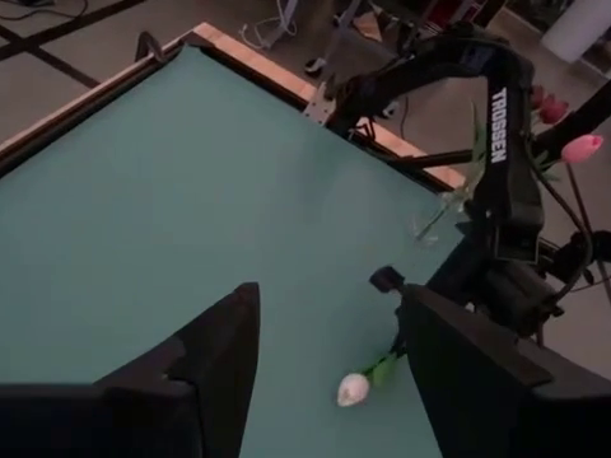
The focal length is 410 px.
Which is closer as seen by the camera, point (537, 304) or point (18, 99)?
point (537, 304)

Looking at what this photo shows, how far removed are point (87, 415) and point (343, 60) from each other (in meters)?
3.335

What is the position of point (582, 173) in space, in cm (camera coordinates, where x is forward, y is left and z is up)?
(402.2, -268.9, 53.8)

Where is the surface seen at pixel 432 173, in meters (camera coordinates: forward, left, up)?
(0.956, -0.292, 0.128)

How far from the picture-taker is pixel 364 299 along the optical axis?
0.651 m

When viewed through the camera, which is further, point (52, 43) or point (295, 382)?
point (52, 43)

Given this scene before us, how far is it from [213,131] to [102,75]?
167.3 centimetres

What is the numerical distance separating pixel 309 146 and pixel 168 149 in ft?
0.951

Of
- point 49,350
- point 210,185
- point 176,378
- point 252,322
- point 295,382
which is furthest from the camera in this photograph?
point 210,185

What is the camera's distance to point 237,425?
81mm

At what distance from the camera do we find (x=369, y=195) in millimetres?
826

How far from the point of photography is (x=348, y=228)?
0.737m

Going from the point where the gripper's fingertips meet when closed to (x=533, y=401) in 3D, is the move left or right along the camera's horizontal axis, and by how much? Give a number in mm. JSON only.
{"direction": "right", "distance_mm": 23}

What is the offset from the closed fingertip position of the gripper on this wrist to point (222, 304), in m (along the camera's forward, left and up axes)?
(-0.020, 0.026, 0.003)

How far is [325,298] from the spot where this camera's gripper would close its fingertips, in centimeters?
51.9

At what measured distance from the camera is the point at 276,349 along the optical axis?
0.535m

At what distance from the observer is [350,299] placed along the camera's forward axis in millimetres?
640

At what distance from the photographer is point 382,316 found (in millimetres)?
648

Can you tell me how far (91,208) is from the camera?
543 millimetres

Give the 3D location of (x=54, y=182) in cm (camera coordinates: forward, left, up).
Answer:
(54.2, 33.7, 6.2)

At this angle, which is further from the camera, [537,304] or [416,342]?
[537,304]

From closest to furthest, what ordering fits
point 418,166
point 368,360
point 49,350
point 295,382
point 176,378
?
point 176,378, point 49,350, point 295,382, point 368,360, point 418,166

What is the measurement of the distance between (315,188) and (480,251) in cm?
35.5

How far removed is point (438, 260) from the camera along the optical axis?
0.795m

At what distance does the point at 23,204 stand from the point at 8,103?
1573 mm

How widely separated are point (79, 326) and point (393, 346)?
41.4 cm

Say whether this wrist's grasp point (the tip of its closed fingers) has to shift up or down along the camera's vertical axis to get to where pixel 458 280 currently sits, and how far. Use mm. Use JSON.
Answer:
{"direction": "down", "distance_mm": 43}
